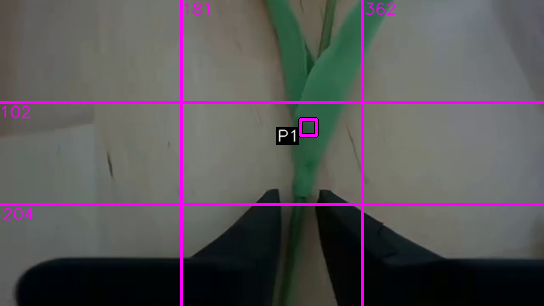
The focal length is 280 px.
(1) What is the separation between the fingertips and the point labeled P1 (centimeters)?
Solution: 2.9 cm
